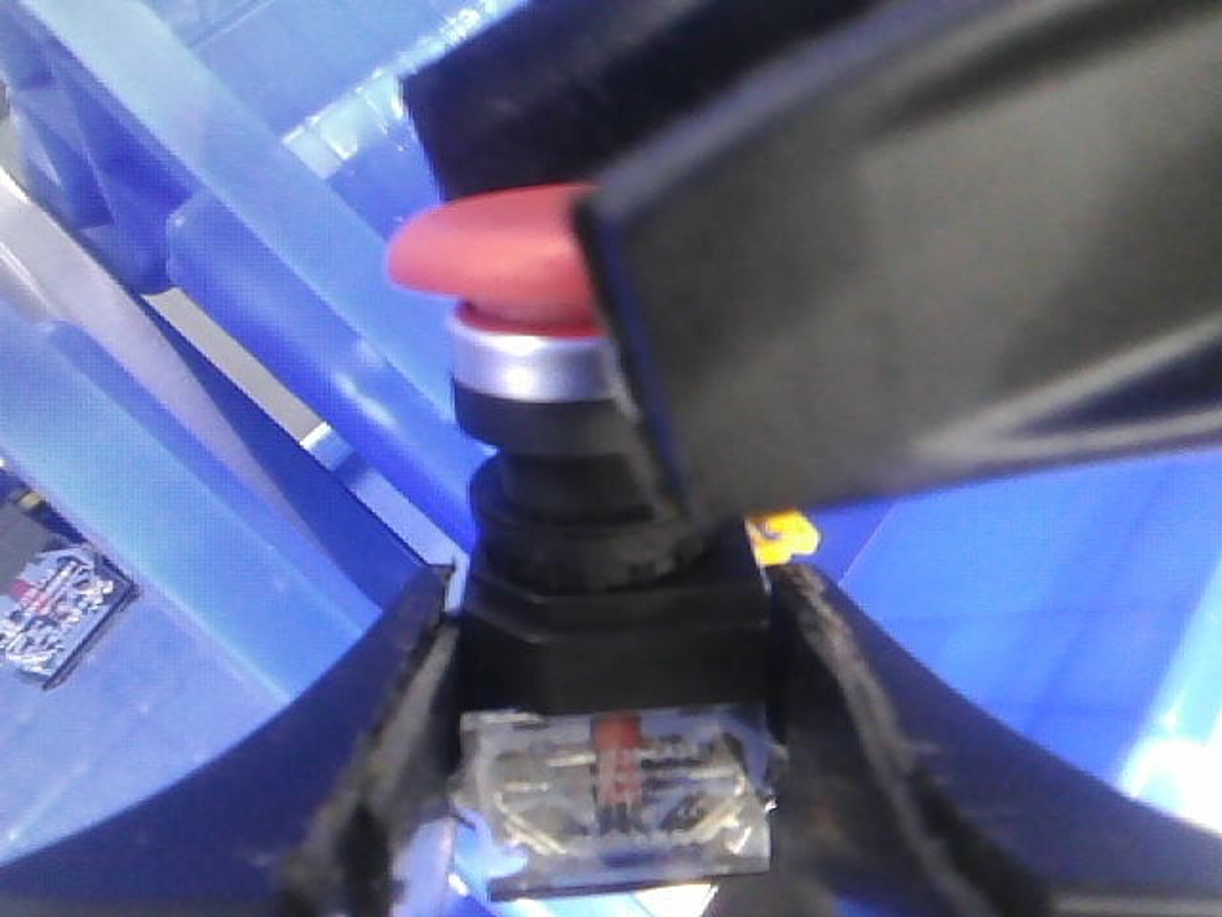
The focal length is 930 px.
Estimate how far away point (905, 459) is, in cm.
7.0
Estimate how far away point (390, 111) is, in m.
0.348
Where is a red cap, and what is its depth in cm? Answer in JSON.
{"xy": [499, 249], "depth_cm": 8.7}
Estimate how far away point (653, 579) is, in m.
0.103
